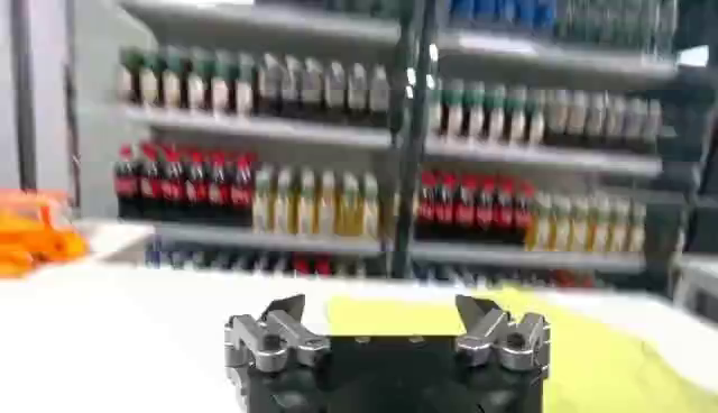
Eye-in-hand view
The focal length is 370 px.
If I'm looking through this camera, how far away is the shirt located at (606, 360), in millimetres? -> 436
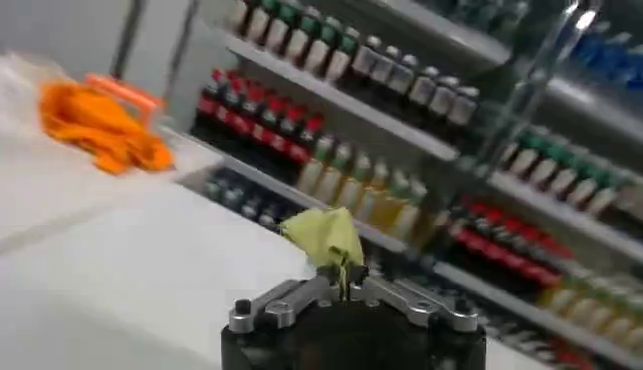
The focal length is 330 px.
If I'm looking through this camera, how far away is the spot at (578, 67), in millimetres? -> 1095
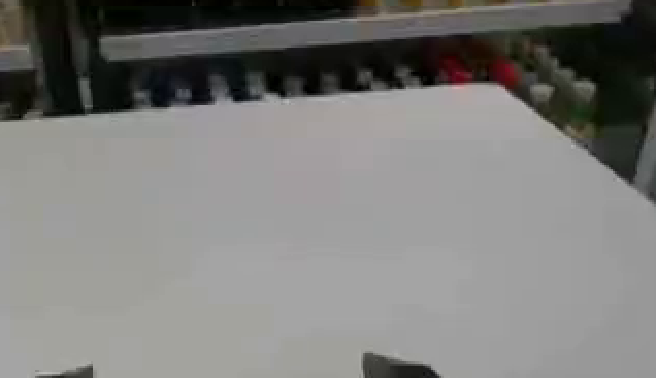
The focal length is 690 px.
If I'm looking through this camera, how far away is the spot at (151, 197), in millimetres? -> 505
